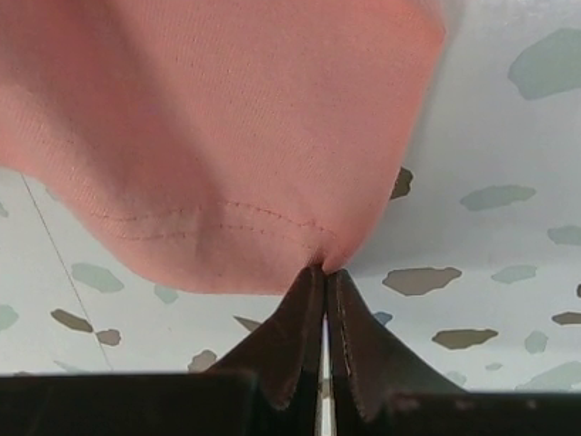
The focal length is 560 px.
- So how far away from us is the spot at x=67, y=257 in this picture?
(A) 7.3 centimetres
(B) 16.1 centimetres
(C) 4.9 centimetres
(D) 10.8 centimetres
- B
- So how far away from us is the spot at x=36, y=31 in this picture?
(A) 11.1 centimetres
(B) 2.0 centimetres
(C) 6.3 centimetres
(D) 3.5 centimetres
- A
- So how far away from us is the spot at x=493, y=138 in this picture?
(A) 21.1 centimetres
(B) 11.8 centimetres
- B
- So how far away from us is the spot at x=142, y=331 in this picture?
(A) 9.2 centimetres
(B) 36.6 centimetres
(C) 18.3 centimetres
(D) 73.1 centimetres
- C
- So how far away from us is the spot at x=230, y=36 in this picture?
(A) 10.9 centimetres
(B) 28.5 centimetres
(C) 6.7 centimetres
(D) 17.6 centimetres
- A
